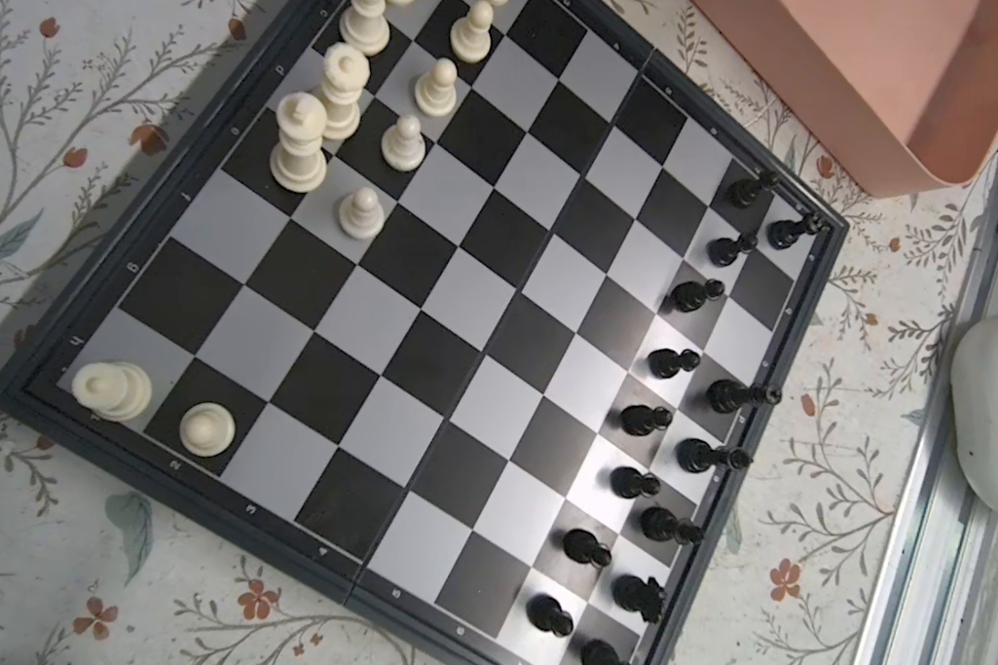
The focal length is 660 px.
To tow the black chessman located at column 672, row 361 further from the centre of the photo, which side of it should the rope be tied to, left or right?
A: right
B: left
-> A
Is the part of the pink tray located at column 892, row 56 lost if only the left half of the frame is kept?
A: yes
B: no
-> A
